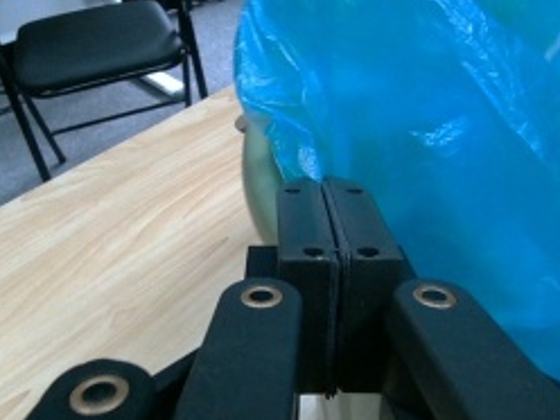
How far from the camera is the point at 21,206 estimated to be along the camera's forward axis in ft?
1.47

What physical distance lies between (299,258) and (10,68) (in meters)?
1.16

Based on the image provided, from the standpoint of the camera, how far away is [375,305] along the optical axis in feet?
0.26

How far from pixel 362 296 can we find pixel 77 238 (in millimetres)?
379

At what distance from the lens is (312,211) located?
9.6 centimetres

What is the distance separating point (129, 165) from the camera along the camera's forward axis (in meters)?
0.48

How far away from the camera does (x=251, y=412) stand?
0.169 ft

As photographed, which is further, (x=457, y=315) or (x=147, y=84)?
(x=147, y=84)

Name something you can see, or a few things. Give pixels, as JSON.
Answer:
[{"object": "bag", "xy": [527, 102]}]

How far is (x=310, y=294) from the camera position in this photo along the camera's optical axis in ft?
0.26

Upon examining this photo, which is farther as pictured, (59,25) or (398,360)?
(59,25)

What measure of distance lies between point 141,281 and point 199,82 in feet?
2.93

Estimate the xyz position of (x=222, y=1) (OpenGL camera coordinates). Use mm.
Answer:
(-293, 1059, -2463)

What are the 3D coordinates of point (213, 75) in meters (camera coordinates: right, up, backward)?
(-0.258, 0.519, -1.884)

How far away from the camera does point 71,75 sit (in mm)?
1031

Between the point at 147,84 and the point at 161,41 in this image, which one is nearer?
the point at 161,41

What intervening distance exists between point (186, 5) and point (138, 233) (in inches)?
33.84

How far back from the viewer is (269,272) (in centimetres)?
8.7
